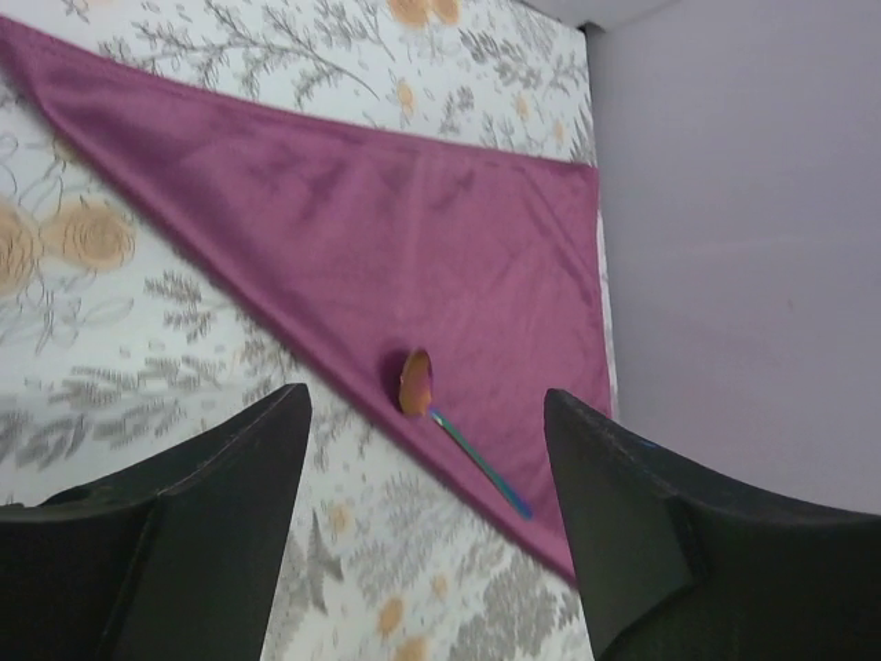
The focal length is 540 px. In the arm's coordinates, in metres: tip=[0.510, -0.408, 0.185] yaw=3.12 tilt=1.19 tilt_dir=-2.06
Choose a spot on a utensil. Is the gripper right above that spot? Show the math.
Utensil: at (415, 395)
Going straight down, the gripper lands at: (186, 393)
Error right in the image ≈ 0.137 m
Error up in the image ≈ -0.002 m
Image right, in the arm's axes = (cos(yaw), sin(yaw)) = (cos(3.12), sin(3.12)) = (-1.000, 0.022)
Image up, in the arm's axes = (-sin(yaw), cos(yaw)) = (-0.022, -1.000)
Move = error right × image right + error up × image up = 0.137 × (-1.000, 0.022) + (-0.002) × (-0.022, -1.000) = (-0.137, 0.005) m
New position = tip + move = (0.510, -0.408) + (-0.137, 0.005) = (0.373, -0.403) m
Length of the move = √((-0.137)² + 0.005²) = 0.137 m
Lined up (within 0.02 m)? 0.137 ≥ 0.02, so no
